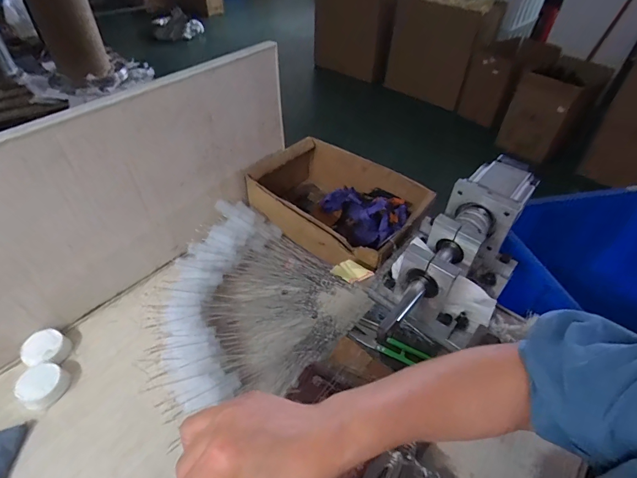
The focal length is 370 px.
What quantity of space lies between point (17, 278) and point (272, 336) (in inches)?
12.40

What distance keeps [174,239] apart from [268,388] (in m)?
0.287

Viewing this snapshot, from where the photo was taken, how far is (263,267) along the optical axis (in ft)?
1.930

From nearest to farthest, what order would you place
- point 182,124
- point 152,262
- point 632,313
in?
point 182,124 → point 152,262 → point 632,313

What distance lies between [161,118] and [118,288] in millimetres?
264

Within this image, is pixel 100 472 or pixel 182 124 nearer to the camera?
pixel 100 472

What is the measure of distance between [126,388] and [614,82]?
198.9 cm

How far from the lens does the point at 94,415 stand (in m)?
0.445

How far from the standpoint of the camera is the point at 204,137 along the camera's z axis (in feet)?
1.859

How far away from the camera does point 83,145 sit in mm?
433

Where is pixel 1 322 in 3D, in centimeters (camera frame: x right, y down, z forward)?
(-38.6, 10.2, 45.1)

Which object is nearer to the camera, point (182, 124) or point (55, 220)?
point (55, 220)

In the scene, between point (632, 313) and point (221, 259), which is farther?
point (632, 313)

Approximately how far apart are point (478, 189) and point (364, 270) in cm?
18.5

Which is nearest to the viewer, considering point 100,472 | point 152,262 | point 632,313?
point 100,472

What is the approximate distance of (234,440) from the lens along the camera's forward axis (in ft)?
0.747

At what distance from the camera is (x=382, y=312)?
0.504 meters

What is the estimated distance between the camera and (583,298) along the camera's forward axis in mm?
1009

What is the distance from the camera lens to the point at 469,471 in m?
0.419

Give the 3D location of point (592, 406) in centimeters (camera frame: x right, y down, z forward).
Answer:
(18.6, 11.3, 25.1)

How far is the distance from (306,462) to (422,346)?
0.927ft

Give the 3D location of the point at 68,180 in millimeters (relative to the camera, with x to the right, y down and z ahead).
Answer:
(-297, -69, 440)

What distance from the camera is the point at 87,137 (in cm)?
43.3
